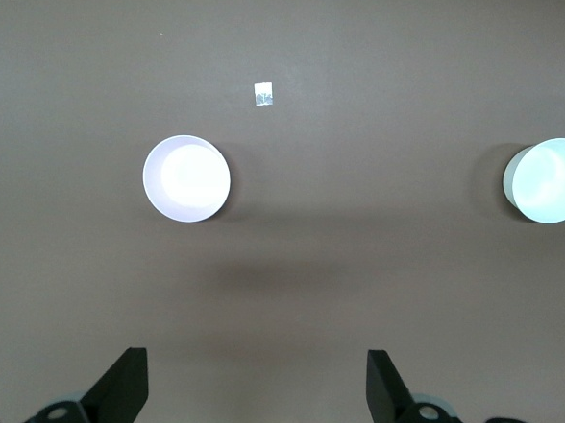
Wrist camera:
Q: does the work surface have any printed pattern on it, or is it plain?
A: It's plain grey-brown with no printed pattern, just some soft shadows.
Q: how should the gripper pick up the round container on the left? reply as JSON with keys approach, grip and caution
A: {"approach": "come down from above over the rim", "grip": "pinch the wall with one finger inside and one outside", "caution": "use light force and keep it level in case there is something inside"}
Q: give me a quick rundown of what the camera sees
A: The view is of a plain grey-brown surface with two pale round containers on it, one on the left and one cut off by the right edge. A small shiny silvery square sits near the top, between them. Two dark gripper fingers poke in from the bottom edge.
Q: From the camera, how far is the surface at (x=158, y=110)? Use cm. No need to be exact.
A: 54
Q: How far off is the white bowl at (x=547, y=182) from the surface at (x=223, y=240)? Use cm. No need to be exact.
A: 50
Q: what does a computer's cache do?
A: It keeps frequently used data in fast storage so it can be fetched more quickly than from slower memory or disk.
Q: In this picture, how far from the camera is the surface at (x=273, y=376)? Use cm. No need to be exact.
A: 62
